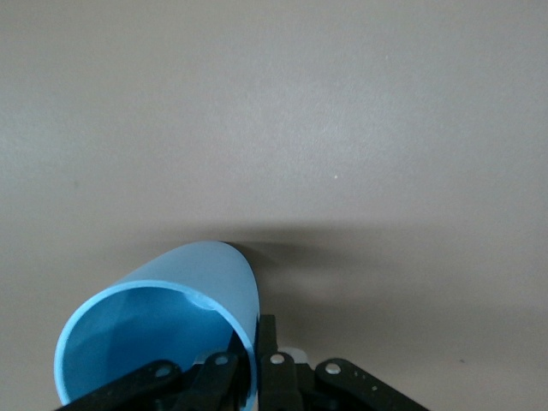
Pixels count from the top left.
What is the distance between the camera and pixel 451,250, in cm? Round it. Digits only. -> 22
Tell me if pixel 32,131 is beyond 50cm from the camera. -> no
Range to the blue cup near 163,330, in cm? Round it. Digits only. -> 20
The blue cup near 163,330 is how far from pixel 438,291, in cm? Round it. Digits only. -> 18
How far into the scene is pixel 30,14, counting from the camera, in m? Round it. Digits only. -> 0.22
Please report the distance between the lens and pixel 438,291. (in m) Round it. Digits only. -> 0.22
